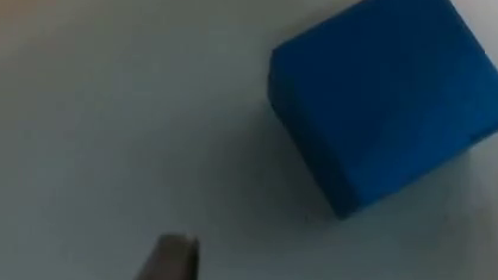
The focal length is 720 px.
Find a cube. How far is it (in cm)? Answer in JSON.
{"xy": [391, 91], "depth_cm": 18.7}
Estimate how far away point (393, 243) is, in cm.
22.9
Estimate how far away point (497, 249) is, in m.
0.228
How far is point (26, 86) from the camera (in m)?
0.246
